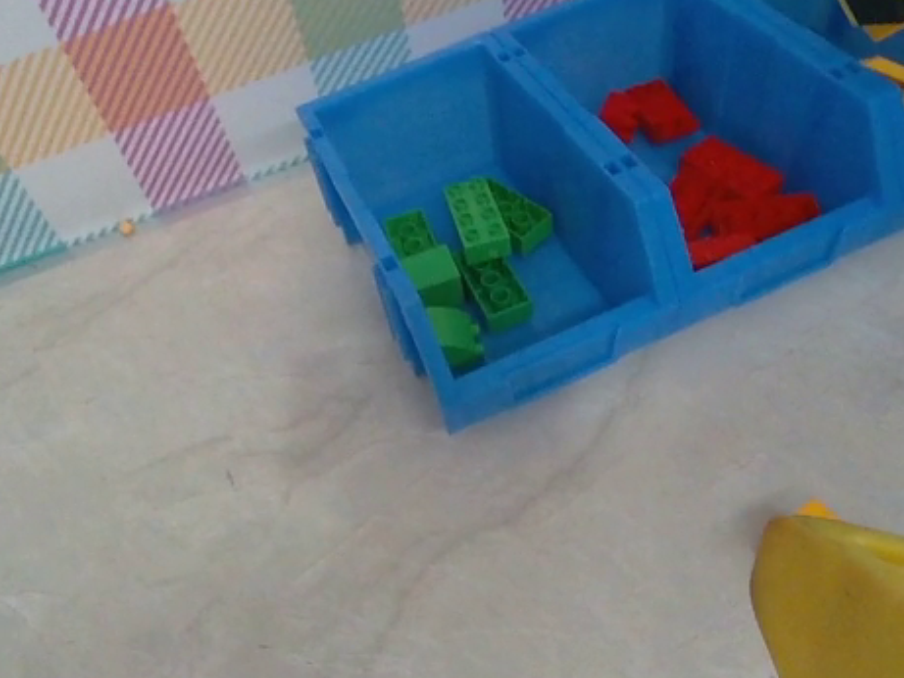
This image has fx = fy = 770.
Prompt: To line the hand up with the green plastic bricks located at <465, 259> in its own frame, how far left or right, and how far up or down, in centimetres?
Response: right by 7.3 centimeters and down by 15.3 centimeters

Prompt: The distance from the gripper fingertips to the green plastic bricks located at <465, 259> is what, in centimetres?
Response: 44.4 centimeters

